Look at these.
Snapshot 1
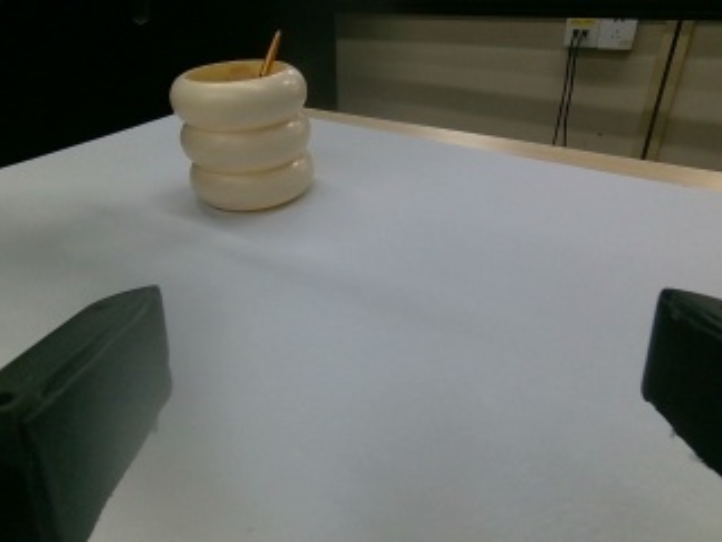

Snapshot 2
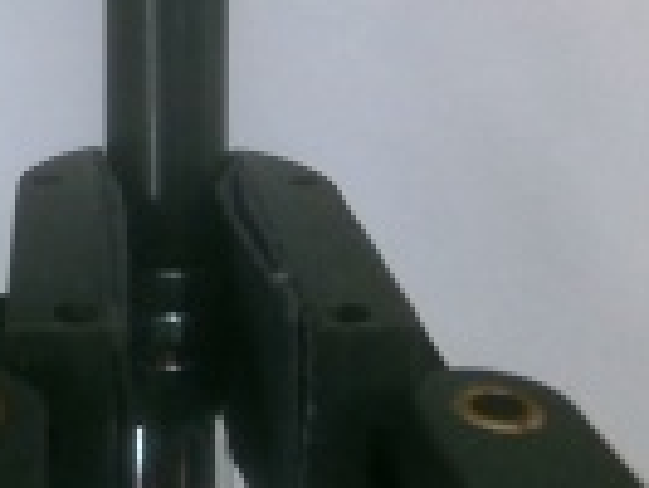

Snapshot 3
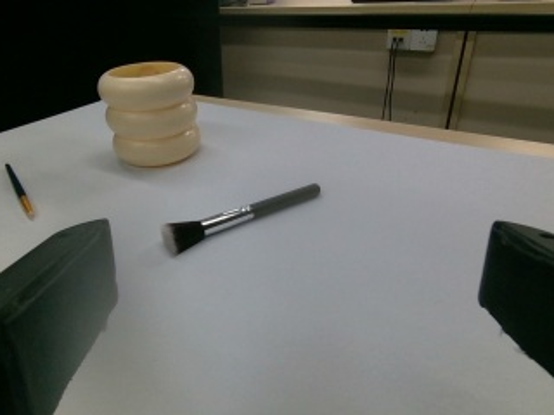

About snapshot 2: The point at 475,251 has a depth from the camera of 0.239 m.
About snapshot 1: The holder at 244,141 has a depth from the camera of 0.353 m.
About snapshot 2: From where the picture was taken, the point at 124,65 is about 0.082 m away.
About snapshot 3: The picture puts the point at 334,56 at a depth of 1.523 m.
